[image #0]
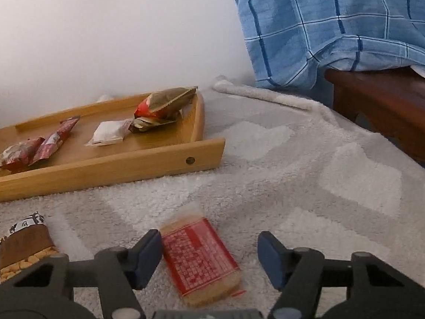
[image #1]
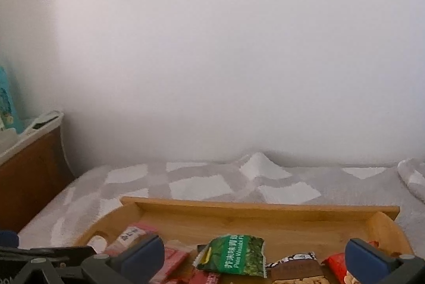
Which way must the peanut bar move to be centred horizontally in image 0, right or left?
Right.
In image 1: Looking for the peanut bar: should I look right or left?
Right.
